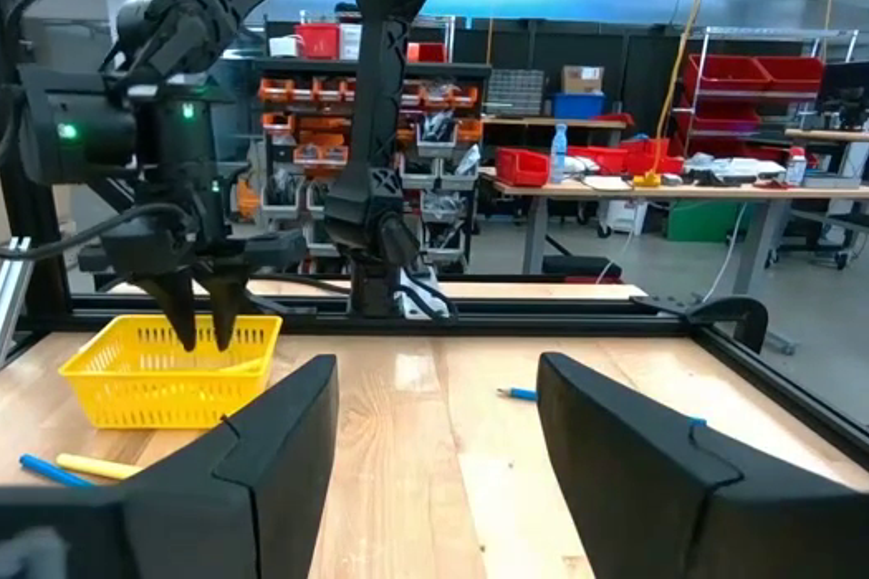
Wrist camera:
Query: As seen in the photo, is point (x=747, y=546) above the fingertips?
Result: No.
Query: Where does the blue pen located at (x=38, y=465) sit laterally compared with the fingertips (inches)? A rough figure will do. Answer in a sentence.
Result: The arm's lateral step to align the jaws with the blue pen located at (x=38, y=465) is 10 in left.
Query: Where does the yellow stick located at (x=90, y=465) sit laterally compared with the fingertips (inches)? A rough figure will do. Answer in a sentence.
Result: The arm's lateral step to align the jaws with the yellow stick located at (x=90, y=465) is 9 in left.
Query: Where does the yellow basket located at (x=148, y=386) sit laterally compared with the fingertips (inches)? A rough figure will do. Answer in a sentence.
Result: The arm's lateral step to align the jaws with the yellow basket located at (x=148, y=386) is 7 in left.
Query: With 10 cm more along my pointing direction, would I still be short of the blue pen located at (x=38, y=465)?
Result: yes
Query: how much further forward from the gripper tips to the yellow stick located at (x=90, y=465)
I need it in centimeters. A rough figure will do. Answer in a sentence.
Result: Looking down the gripper's axis, the fingertips are behind the yellow stick located at (x=90, y=465) by 20 cm.
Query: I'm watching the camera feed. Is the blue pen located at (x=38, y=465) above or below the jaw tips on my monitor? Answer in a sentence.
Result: In the photo, the blue pen located at (x=38, y=465) is below the jaw tips.
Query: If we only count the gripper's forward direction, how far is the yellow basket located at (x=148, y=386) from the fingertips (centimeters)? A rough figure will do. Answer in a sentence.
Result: Looking down the gripper's axis, the fingertips are behind the yellow basket located at (x=148, y=386) by 25 cm.
